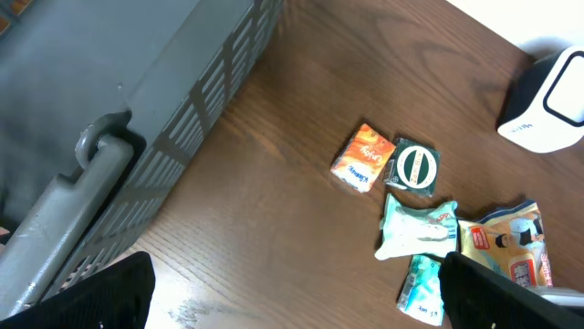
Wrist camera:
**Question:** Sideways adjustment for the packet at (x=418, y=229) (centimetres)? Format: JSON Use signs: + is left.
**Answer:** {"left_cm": -15.4}

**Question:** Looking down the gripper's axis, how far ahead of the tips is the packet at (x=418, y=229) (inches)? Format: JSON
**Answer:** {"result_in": 8.8}

